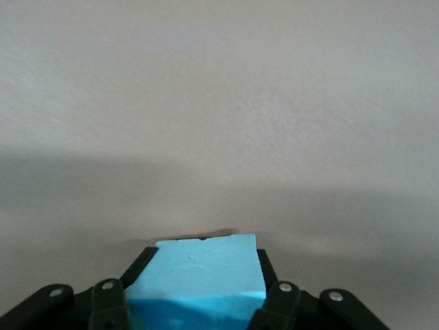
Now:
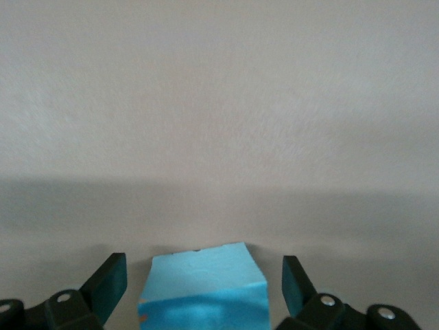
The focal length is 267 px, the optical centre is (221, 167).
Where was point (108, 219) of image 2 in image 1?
[125, 240]
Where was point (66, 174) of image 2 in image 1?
[83, 192]
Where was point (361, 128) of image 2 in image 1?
[385, 161]
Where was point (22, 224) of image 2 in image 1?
[34, 241]
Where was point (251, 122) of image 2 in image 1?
[277, 148]
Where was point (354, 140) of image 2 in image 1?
[377, 173]
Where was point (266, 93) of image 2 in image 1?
[295, 120]
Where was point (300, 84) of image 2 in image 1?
[329, 113]
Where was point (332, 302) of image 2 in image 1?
on the gripper
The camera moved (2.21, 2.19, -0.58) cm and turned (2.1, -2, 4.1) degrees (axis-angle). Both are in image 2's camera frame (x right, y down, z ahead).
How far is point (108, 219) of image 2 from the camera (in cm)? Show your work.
Same point in image 1: (125, 240)
Lens distortion: small
Corrected for the turn = (125, 240) rotated by (-2.1, 2, -4.1) degrees = (140, 256)
Disparity in y = 256 - 219 = 37 px
Pixels from centre = 256 - 167 = 89 px
Depth = (focal length × move down - pixels from centre × move ahead) / disparity = (267 × 2.19 - 89 × (-0.58)) / 37 = (584.73 - (-51.62)) / 37 = 636.35 / 37 = 17.2 cm
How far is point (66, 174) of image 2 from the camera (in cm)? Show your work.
Same point in image 1: (83, 192)
Lens distortion: small
Corrected for the turn = (83, 192) rotated by (-2.1, 2, -4.1) degrees = (96, 211)
Disparity in y = 211 - 174 = 37 px
Pixels from centre = 211 - 167 = 44 px
Depth = (focal length × move down - pixels from centre × move ahead) / disparity = (267 × 2.19 - 44 × (-0.58)) / 37 = (584.73 - (-25.52)) / 37 = 610.25 / 37 = 16.5 cm
